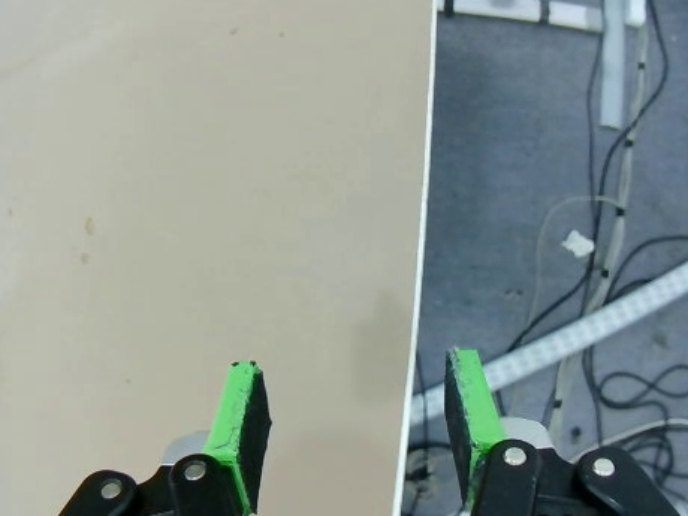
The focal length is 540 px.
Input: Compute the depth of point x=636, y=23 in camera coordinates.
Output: 1119 millimeters.
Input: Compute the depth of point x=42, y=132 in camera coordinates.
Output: 351 millimeters.
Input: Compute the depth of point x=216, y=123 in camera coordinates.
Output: 334 millimeters.
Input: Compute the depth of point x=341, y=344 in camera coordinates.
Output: 326 millimeters.
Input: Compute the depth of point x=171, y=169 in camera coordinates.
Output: 338 millimeters.
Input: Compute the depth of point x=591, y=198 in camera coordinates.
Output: 1141 millimeters.
